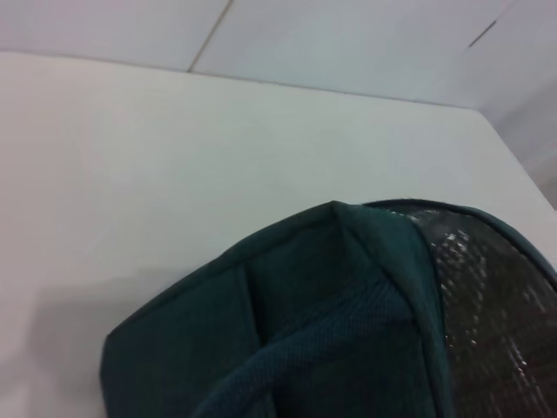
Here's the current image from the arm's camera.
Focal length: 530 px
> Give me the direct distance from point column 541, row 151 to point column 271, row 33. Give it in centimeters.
103
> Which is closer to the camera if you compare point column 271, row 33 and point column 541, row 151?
point column 271, row 33
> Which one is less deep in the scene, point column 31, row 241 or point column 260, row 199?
point column 31, row 241
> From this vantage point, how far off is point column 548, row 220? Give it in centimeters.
81
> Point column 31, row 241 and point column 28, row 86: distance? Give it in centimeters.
13
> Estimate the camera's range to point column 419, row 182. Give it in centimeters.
64
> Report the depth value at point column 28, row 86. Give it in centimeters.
38
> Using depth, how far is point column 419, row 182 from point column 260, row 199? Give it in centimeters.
26
